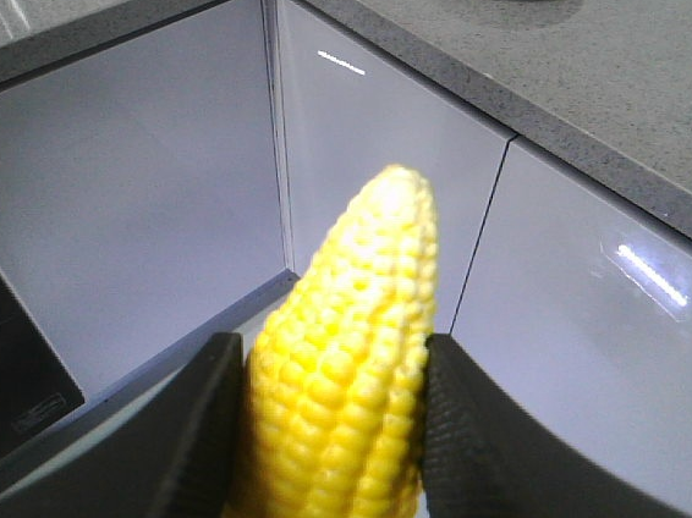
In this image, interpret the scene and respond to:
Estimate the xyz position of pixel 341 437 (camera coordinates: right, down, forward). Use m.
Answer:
(-0.001, 0.029, 0.102)

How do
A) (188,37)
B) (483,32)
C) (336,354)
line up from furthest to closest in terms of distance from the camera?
(188,37)
(483,32)
(336,354)

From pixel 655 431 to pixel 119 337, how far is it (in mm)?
941

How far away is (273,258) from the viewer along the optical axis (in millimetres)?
1387

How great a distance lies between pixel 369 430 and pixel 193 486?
0.033m

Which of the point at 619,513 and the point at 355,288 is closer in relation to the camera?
the point at 619,513

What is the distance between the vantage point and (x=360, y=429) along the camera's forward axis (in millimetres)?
102

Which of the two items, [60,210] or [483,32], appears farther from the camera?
[60,210]

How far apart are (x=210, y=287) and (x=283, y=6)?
625 mm

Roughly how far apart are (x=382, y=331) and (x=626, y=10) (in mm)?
727

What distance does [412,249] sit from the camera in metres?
0.110

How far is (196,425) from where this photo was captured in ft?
0.275

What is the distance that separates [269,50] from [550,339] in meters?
0.596

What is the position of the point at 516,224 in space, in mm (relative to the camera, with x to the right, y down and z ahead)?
(204, -42, 732)

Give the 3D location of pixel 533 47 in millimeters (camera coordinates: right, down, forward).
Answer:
(203, -230, 654)

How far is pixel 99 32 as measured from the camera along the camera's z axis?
0.737m

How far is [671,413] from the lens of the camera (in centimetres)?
70.3

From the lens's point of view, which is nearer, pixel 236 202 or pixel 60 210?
pixel 60 210

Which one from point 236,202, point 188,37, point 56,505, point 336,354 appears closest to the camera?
point 56,505

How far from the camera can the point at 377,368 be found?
4.12 inches

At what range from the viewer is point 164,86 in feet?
2.779

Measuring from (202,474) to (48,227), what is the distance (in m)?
0.932

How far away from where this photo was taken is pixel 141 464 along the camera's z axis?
2.90 inches
